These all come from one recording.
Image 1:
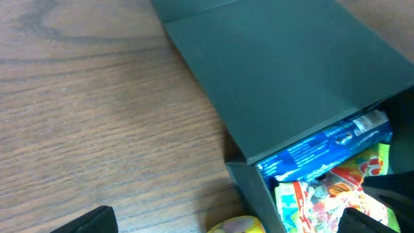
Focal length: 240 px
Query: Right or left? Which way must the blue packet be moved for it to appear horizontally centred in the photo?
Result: Left
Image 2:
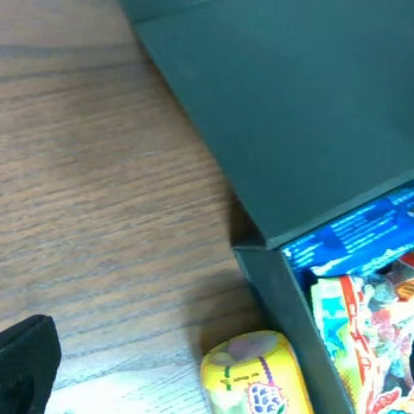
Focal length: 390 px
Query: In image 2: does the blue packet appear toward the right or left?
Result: Right
